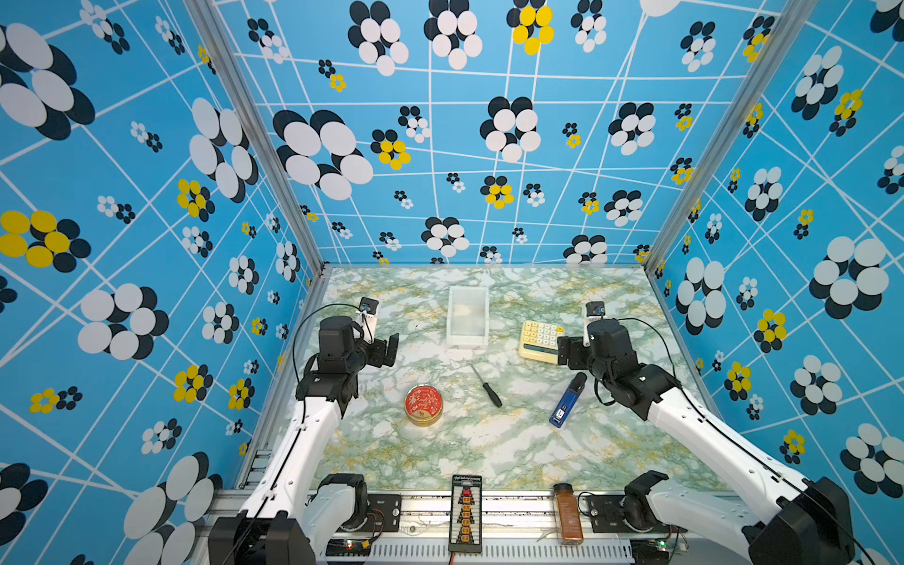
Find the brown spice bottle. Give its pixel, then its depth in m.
(568, 517), 0.709 m
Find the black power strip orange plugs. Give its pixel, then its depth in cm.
(465, 536), 70.5 cm
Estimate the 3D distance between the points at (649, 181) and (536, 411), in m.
0.73
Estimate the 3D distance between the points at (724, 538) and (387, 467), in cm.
64.0
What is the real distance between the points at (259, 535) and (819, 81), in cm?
120.0
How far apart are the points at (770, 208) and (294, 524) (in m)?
1.07
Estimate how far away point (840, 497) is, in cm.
39.6
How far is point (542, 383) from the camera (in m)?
0.95
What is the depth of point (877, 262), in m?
0.58
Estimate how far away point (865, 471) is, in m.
0.60
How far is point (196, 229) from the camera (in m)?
0.71
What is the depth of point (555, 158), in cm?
97.2
